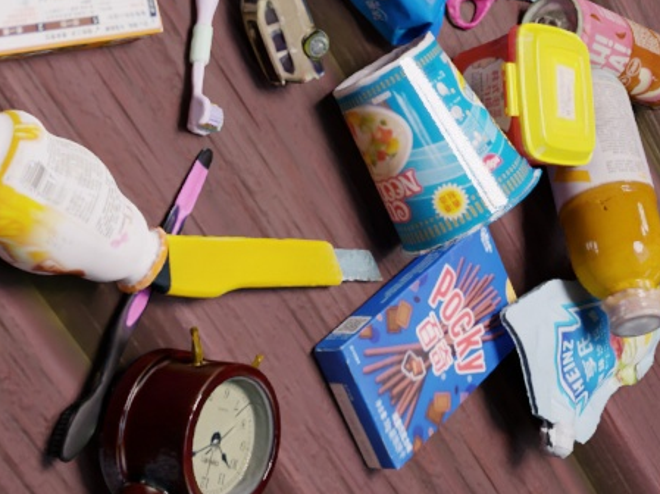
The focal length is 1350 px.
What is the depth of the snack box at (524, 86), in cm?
89.1
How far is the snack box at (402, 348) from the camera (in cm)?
83.2
